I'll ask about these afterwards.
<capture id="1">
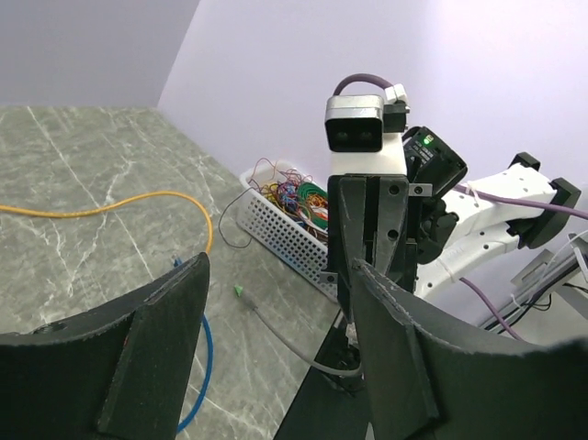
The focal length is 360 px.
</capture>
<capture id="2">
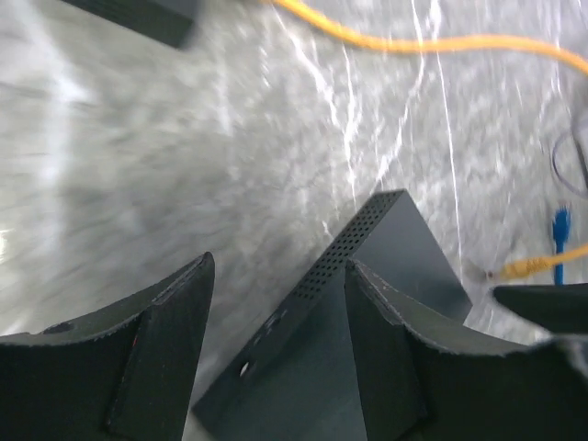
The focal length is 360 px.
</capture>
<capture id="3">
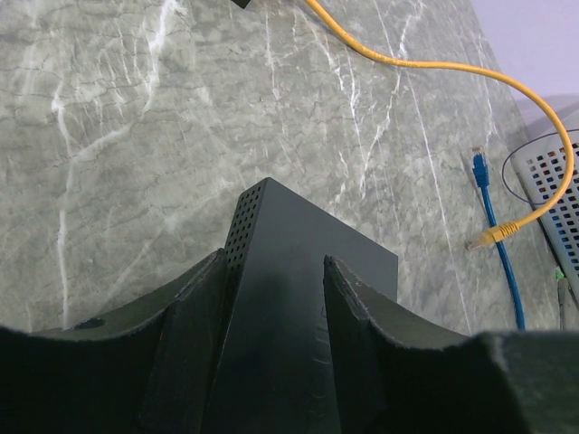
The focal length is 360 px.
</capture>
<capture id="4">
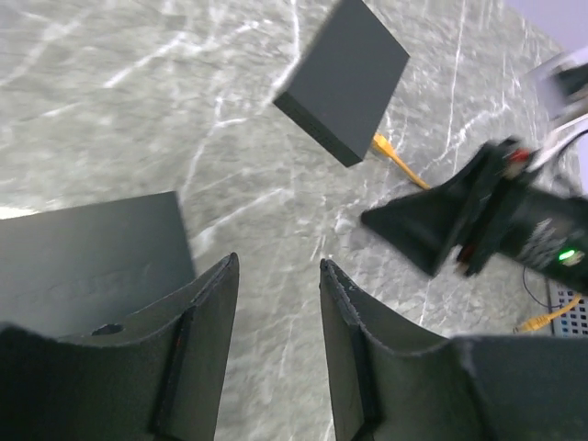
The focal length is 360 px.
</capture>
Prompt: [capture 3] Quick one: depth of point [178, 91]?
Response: 7.0 inches.

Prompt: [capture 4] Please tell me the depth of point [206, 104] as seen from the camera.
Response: 11.7 inches.

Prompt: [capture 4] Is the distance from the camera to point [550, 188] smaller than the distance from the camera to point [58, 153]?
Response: No.

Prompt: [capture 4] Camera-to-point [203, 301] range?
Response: 3.8 inches.

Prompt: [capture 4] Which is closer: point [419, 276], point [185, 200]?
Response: Point [185, 200].

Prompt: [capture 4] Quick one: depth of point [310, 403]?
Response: 12.2 inches.

